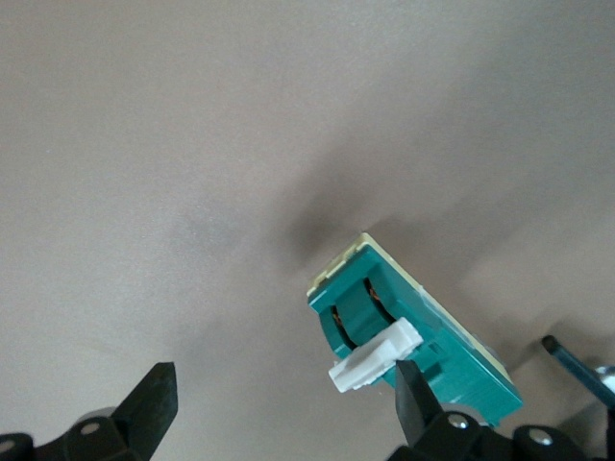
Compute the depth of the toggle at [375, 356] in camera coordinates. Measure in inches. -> 6.2 in
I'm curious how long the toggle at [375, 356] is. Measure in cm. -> 4.4 cm
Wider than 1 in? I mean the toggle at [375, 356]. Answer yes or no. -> no
